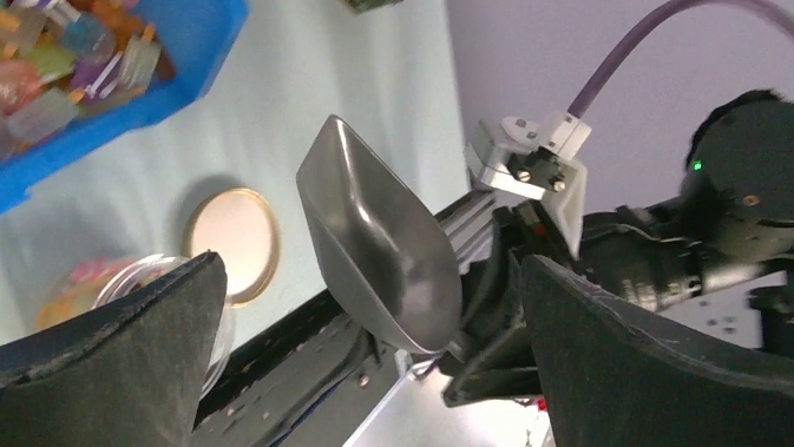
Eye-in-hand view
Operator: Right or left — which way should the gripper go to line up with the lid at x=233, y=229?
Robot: left
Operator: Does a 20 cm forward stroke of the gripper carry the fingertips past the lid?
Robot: yes
